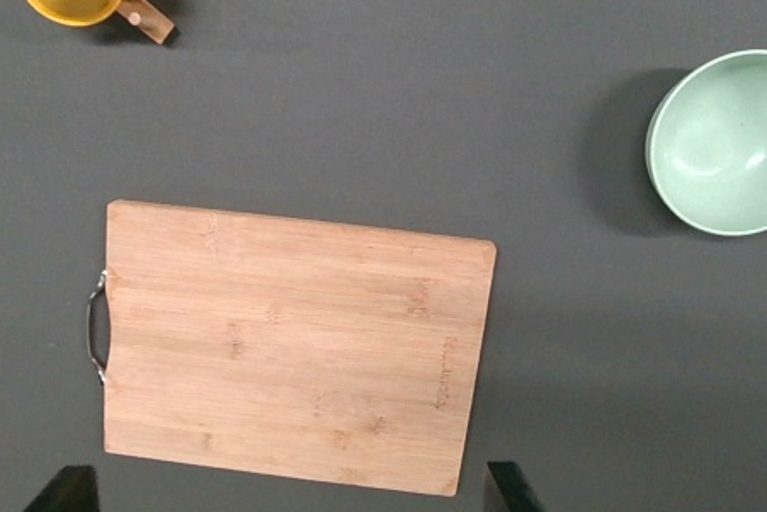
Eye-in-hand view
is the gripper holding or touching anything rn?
No, the gripper isn't holding or touching anything.

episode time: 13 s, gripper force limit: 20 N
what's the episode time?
13 s

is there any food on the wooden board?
No, the wooden board is empty.

Tell me the along-axis distance from the gripper's tips to the cutting board at (x=298, y=347). Tell me briefly.
412 millimetres more.

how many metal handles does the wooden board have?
It has one metal handle.

